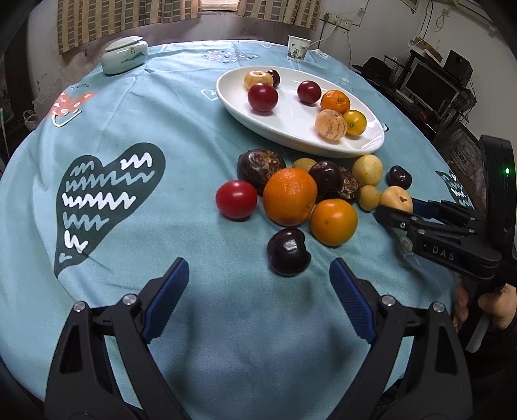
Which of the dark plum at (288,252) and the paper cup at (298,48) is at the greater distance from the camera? The paper cup
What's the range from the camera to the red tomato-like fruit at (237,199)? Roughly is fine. 145 mm
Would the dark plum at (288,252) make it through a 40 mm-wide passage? Yes
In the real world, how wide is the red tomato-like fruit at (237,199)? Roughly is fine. 32 mm
